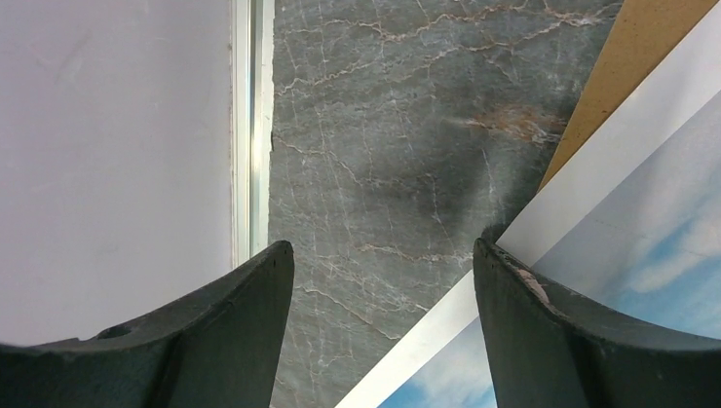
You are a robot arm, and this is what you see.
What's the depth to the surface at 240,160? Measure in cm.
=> I'd say 27.8 cm.
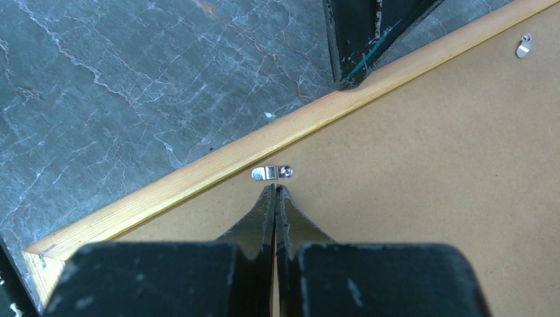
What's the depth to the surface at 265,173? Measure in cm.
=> I'd say 16.4 cm.
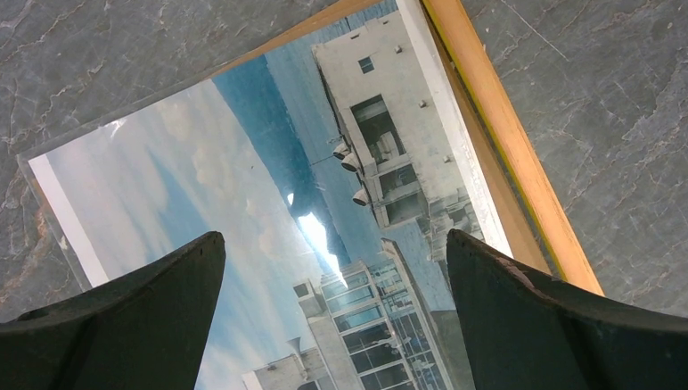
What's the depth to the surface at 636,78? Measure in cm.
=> I'd say 26.1 cm.
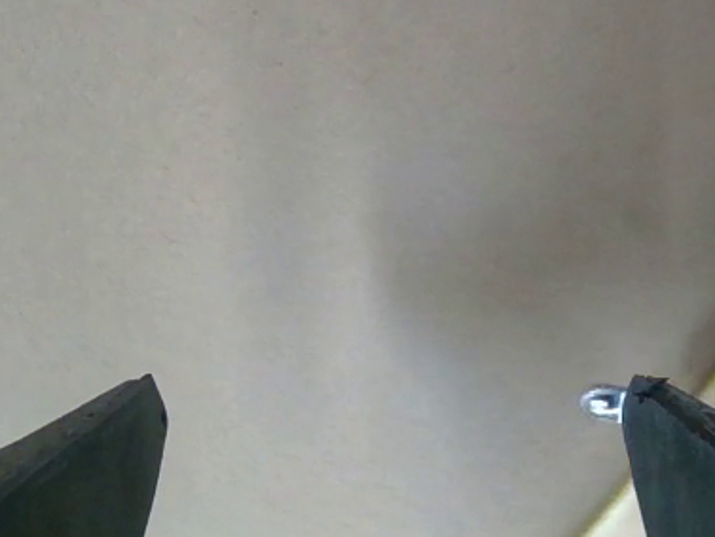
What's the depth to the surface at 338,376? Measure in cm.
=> I'd say 21.1 cm.
